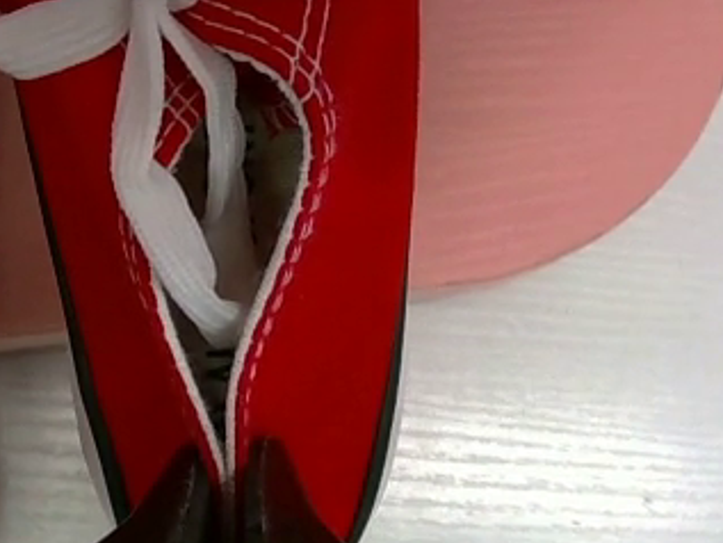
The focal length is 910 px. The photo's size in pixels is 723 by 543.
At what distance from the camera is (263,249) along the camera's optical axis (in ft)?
0.45

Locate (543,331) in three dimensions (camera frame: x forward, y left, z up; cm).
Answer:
(24.1, -4.7, -1.6)

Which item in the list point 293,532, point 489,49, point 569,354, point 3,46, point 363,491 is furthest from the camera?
point 569,354

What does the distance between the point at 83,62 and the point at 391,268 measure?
0.190ft

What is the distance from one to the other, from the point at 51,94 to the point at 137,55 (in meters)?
0.02

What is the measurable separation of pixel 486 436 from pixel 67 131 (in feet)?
0.47

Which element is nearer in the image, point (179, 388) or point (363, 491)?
point (179, 388)

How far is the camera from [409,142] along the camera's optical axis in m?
0.15

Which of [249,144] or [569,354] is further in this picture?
[569,354]

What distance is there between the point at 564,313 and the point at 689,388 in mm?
40

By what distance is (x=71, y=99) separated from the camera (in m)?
0.12

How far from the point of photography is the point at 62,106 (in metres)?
0.12

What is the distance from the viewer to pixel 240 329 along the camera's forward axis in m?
0.13

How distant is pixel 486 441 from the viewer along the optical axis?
23.2 cm

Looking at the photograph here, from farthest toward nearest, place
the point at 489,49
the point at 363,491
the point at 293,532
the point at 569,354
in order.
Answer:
the point at 569,354, the point at 489,49, the point at 363,491, the point at 293,532

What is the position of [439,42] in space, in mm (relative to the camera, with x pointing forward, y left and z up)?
(218, -18, 53)

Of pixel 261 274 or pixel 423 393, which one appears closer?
pixel 261 274

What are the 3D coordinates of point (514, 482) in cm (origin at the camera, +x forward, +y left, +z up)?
(23.1, -3.9, -5.4)

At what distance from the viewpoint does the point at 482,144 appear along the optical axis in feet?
0.71

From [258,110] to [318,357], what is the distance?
0.04m

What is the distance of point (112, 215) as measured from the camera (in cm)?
12.5

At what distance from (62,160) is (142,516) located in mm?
55

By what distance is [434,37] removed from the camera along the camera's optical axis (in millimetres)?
218
